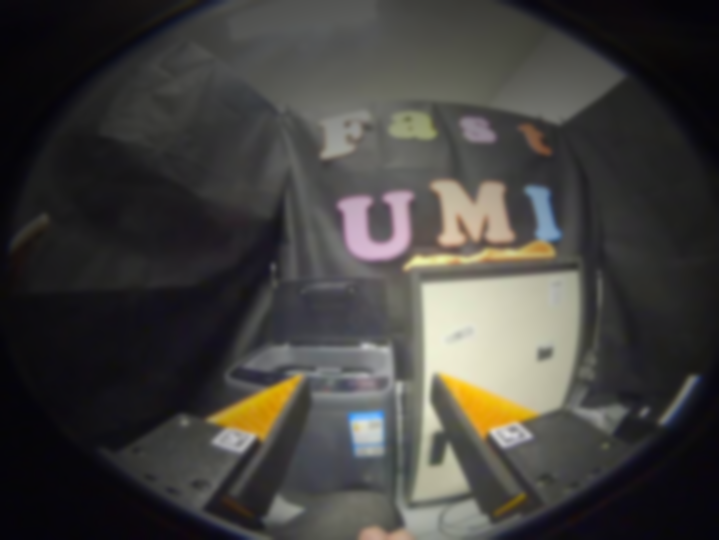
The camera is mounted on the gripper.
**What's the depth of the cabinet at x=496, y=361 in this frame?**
approximately 35.3 cm

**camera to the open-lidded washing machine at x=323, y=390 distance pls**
approximately 40.1 cm

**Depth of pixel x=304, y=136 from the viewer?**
approximately 96.4 cm

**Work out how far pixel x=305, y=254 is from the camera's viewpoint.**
approximately 94.6 cm

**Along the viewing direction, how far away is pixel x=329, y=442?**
approximately 37.5 cm

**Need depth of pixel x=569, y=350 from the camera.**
approximately 33.2 cm

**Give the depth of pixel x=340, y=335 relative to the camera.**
approximately 69.3 cm

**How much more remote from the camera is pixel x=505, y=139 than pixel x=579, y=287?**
approximately 54.5 cm

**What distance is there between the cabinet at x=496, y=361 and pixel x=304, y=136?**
approximately 119.1 cm

